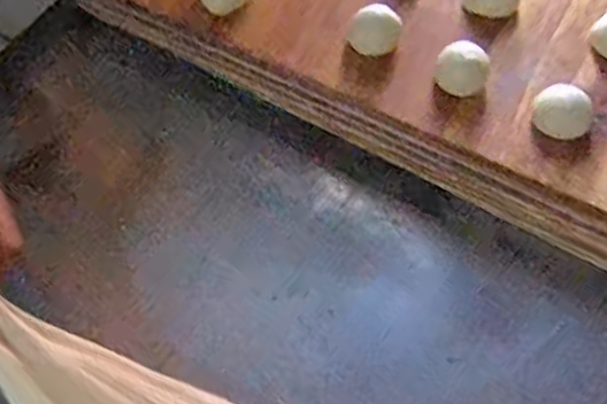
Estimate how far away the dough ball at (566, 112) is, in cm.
55.6
